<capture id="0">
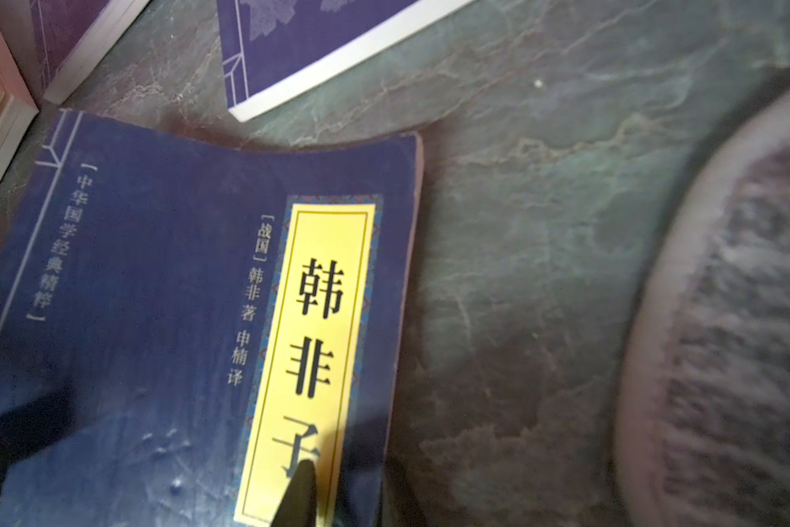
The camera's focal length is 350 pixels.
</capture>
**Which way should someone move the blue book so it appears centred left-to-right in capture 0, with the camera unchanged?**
Right.

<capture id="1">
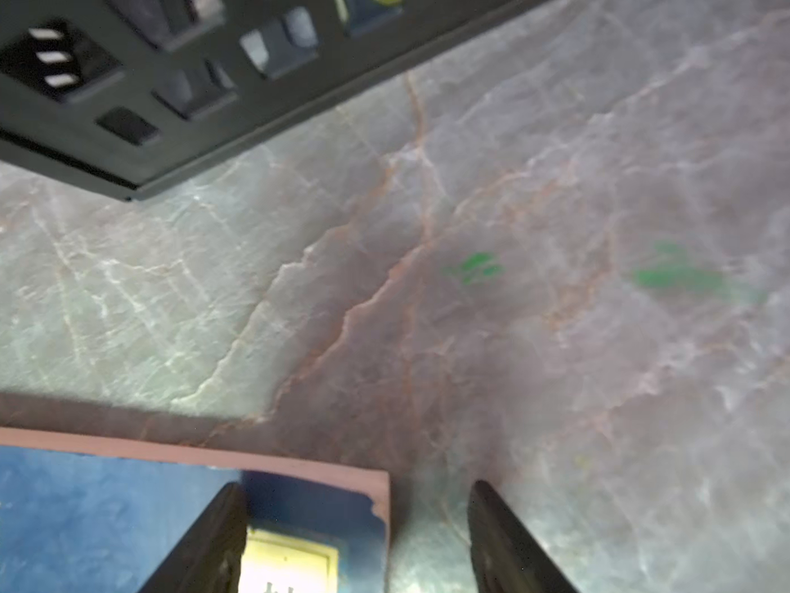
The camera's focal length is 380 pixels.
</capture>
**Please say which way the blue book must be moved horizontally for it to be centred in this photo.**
Right.

